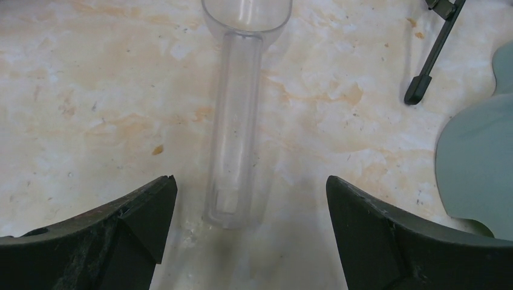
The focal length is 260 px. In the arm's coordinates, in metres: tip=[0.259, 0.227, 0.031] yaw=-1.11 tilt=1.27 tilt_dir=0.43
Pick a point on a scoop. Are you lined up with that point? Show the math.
Scoop: at (246, 22)
Spot straight below the gripper: (247, 190)
Gap right in the picture ≈ -0.003 m
Gap up in the picture ≈ 0.136 m
Picture right, in the arm's axes = (cos(yaw), sin(yaw)) = (cos(-1.11), sin(-1.11)) = (0.445, -0.896)
Picture up, in the arm's axes = (-sin(yaw), cos(yaw)) = (0.896, 0.445)
Move = gap right · picture right + gap up · picture up = -0.003 · (0.445, -0.896) + 0.136 · (0.896, 0.445) = (0.121, 0.063) m
Goal = tip + move = (0.259, 0.227) + (0.121, 0.063) = (0.380, 0.290) m
Length of the move = √(0.121² + 0.063²) = 0.136 m
Lined up (within 0.02 m)? 0.136 ≥ 0.02, so no
